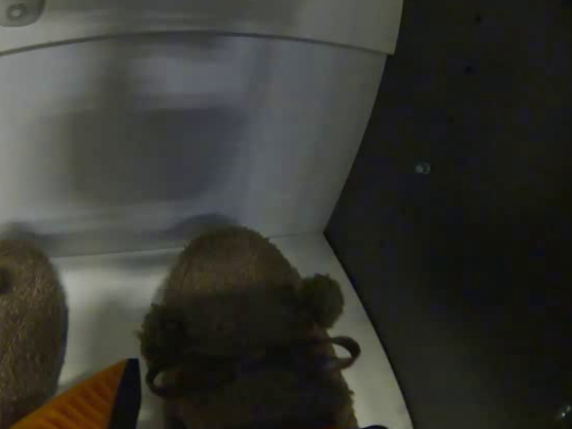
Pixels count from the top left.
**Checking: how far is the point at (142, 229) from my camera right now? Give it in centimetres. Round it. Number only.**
20

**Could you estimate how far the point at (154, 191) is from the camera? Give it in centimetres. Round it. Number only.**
18

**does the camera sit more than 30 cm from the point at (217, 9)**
No

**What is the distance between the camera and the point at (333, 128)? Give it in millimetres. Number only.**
184

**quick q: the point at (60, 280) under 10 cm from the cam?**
No

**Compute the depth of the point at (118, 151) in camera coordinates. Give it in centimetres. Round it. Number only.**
15

